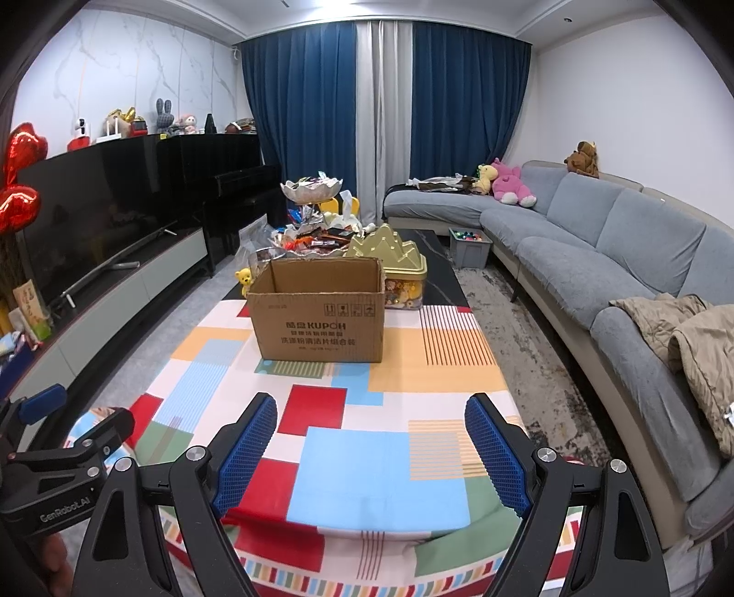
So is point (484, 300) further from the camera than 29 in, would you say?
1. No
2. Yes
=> 2
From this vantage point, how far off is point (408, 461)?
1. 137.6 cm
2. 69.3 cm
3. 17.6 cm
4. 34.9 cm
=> 4
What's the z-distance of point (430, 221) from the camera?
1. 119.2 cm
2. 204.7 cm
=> 2
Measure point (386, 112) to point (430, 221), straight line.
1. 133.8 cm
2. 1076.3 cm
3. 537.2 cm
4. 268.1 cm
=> 1
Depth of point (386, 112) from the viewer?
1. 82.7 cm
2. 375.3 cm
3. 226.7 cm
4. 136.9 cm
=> 3
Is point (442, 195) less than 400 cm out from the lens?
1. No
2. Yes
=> 2
